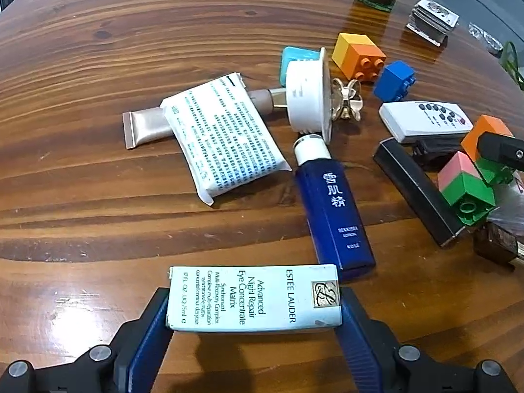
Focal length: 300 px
Question: How wide should I open the fingers to get around the white pouch at (222, 135)?
Answer: 0.050 m

Question: I'm wondering how far the blue bottle at (339, 239) is from the pink-green block at (459, 163).
Answer: 0.115 m

Question: depth from camera for the blue bottle at (339, 239)
Answer: 0.146 m

